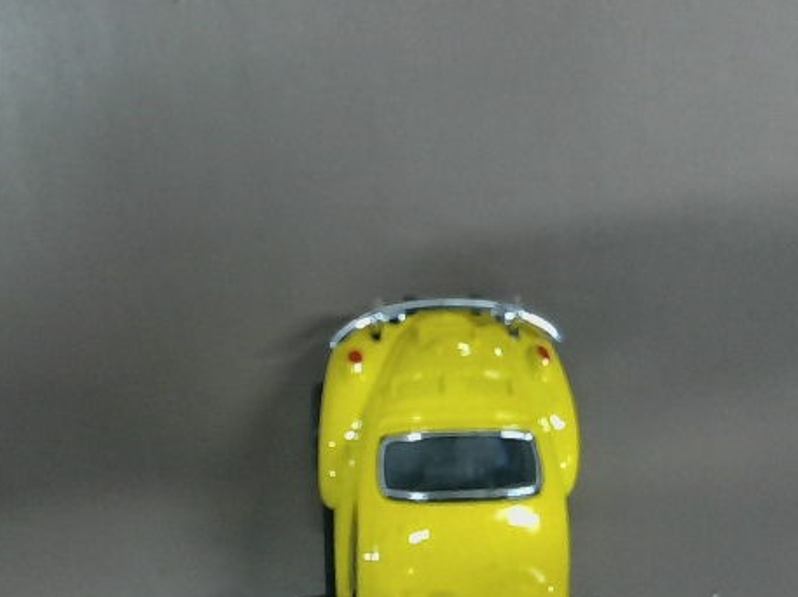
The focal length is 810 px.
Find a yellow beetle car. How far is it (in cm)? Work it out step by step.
Location: (446, 439)
Edges: (332, 536), (566, 536)
Span in the image = 566 - 332 = 234 px
Actual span ≈ 3.9 cm
Depth = focal length * actual span / span in the image = 810 * 3.9 / 234 = 13.5 cm
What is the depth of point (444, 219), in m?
0.154
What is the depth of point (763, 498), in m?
0.170
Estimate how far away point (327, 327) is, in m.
0.158
